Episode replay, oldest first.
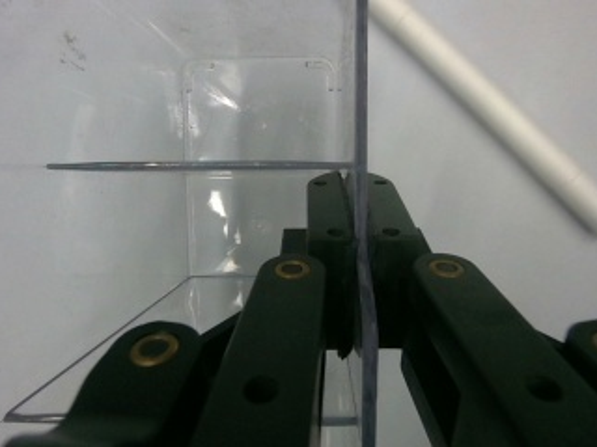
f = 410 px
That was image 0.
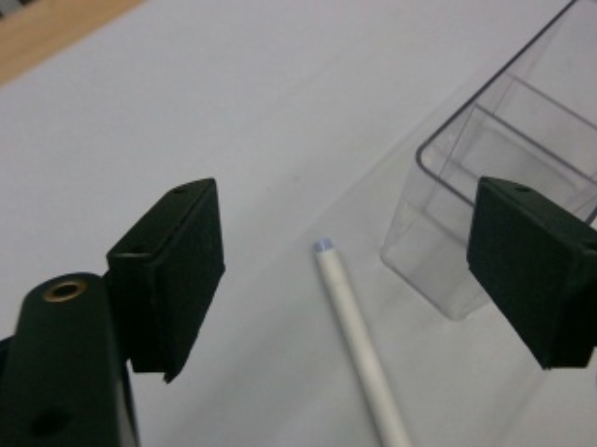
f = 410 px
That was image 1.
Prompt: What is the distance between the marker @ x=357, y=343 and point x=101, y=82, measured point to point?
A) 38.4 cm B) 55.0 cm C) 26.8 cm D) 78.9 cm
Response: C

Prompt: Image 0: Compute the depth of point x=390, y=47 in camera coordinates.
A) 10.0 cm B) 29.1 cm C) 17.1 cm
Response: C

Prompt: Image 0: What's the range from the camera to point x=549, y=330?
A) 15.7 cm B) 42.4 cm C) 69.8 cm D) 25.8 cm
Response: A

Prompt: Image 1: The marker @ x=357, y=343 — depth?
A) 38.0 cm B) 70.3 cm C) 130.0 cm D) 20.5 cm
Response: D

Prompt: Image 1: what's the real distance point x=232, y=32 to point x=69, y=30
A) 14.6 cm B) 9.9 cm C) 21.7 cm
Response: A

